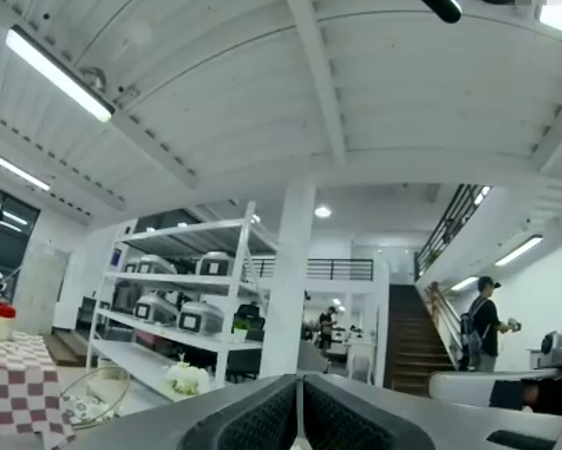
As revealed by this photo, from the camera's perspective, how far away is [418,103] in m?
1.411

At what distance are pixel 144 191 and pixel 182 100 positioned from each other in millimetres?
1955

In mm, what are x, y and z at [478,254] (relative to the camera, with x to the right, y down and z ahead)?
(3787, 365, 3071)

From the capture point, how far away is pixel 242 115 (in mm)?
1866

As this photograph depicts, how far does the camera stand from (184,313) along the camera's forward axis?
1.477 m

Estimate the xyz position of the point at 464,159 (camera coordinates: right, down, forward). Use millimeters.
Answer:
(1704, -712, 1608)

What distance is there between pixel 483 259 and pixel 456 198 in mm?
1419

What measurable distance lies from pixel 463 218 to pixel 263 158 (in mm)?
3876

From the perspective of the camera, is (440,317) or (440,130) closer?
(440,130)

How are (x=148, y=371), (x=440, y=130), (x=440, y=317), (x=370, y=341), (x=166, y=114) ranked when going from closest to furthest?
(x=148, y=371), (x=440, y=130), (x=166, y=114), (x=370, y=341), (x=440, y=317)

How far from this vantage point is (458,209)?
3495mm

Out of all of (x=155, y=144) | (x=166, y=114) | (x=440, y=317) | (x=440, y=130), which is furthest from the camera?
(x=440, y=317)

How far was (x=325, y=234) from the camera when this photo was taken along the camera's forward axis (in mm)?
7647

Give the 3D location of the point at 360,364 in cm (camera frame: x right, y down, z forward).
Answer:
(154.0, 264.8, 326.3)

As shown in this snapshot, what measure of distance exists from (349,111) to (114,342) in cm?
334.8

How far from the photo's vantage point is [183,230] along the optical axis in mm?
1674

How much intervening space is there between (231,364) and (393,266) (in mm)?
6715

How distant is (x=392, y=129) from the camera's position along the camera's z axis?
1.693m

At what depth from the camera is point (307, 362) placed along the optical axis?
1.569 meters

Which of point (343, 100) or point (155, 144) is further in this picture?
point (155, 144)

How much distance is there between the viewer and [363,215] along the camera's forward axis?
21.875ft

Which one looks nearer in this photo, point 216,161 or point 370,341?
point 216,161

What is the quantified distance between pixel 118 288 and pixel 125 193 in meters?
2.766
